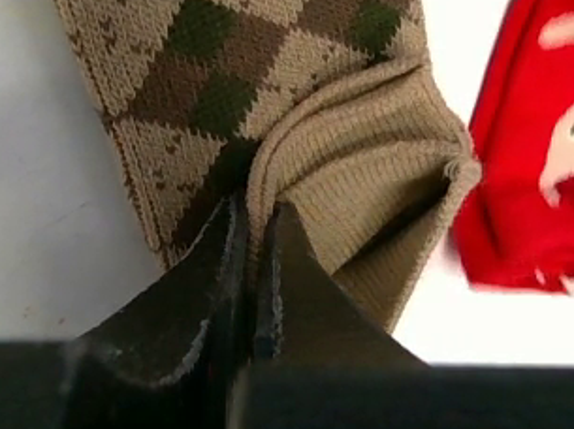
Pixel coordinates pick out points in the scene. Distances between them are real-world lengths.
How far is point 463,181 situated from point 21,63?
101 millimetres

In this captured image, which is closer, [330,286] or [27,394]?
[27,394]

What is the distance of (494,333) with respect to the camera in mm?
237

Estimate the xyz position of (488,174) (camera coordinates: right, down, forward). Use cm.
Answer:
(5.5, -1.1, 20.2)

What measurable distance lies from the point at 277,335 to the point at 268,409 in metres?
0.049

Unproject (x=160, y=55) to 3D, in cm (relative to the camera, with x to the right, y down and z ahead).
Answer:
(-2.2, -2.8, 12.5)

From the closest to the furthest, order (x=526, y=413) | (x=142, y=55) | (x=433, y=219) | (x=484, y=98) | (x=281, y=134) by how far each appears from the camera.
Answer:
(x=526, y=413), (x=142, y=55), (x=281, y=134), (x=433, y=219), (x=484, y=98)

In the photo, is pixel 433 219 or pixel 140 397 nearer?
pixel 140 397

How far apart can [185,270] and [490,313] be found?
0.150 metres

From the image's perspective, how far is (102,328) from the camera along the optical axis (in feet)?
0.286

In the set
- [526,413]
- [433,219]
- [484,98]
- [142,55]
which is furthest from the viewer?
[484,98]

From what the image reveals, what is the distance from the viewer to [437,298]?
8.38 inches

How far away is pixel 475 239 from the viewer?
20.4 cm

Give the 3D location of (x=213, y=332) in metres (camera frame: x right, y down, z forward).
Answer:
(-0.008, 0.013, 0.085)

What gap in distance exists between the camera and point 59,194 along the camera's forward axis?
134mm

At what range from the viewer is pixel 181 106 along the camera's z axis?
132mm

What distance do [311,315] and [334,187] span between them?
0.069m

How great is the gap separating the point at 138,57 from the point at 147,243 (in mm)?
36

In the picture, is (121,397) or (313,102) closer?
(121,397)

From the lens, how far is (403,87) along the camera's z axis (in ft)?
0.511

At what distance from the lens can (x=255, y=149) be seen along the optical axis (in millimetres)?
145

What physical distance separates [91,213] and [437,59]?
0.309ft

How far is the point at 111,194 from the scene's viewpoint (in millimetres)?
141
